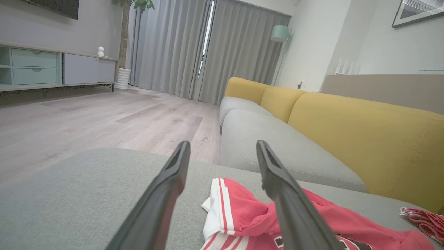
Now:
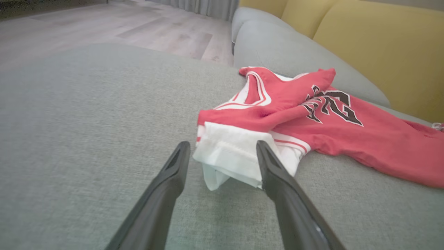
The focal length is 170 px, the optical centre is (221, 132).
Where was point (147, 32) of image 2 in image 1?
[145, 117]
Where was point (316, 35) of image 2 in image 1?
[290, 119]
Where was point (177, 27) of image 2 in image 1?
[172, 112]
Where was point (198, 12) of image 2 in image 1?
[191, 98]
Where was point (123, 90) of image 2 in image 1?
[117, 210]
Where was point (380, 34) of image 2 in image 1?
[341, 121]
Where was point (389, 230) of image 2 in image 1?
out of view
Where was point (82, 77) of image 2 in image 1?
[84, 196]
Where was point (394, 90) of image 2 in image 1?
[365, 169]
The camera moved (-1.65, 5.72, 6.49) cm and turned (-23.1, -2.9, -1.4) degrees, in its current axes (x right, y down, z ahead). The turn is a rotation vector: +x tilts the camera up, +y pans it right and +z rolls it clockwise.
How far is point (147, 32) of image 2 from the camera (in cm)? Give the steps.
Same point in image 1: (145, 117)
Lens distortion: small
Without the rotation = (145, 117) rotated by (23.1, 2.9, 1.4) degrees = (147, 40)
Shift in y = 40 - 32 = 8 px, too small to triangulate
Estimated depth ≈ 157.8 cm
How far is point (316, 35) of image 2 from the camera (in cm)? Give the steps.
Same point in image 1: (290, 119)
Lens distortion: small
Without the rotation = (290, 119) rotated by (23.1, 2.9, 1.4) degrees = (311, 44)
Shift in y = 44 - 35 = 9 px, too small to triangulate
Estimated depth ≈ 134.5 cm
